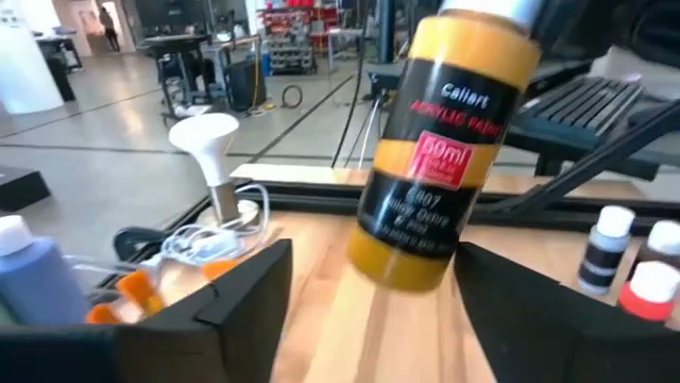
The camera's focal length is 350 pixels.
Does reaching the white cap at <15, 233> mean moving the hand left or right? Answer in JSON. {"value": "left"}
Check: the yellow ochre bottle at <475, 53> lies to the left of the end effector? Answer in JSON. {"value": false}
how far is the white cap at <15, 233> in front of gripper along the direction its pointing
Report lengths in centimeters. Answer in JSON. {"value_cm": 14.7}
